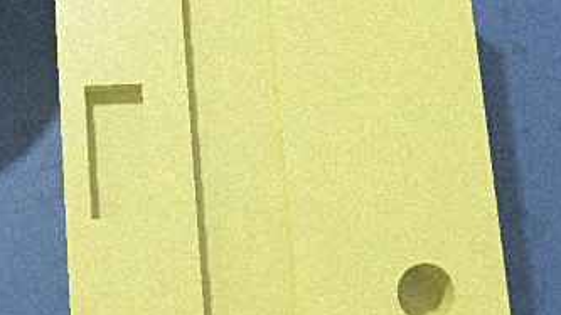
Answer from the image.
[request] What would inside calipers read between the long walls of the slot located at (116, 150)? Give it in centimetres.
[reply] 2.0
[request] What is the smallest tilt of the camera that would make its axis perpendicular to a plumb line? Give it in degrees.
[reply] 75
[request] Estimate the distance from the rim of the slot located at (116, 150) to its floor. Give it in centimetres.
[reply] 0.7
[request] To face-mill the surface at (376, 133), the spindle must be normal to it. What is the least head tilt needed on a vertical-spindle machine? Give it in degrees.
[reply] 0
